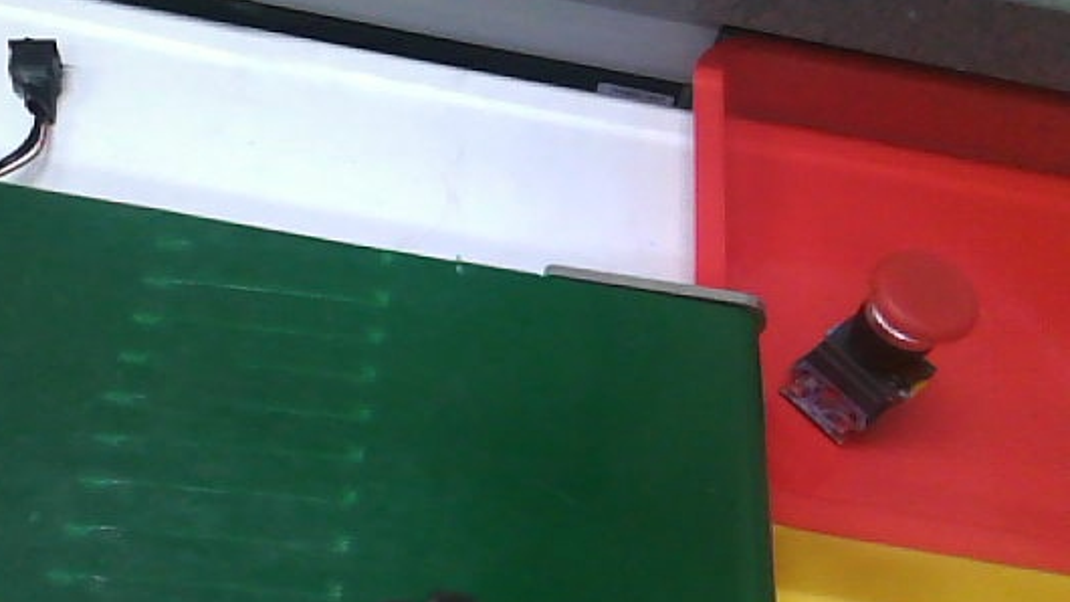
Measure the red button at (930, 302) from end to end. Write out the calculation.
Physical size ≈ 3.7 cm
Endpoints: (869, 302), (978, 302)
Size in pixels = 978 - 869 = 109 px
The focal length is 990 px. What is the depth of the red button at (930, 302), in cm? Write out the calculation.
Depth = focal length * physical size / size in pixels = 990 * 3.7 / 109 = 33.6 cm
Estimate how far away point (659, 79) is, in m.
0.497
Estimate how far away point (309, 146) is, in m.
0.457
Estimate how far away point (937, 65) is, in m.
0.447
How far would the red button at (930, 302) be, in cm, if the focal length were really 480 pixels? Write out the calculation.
Depth = focal length * physical size / size in pixels = 480 * 3.7 / 109 = 16.3 cm
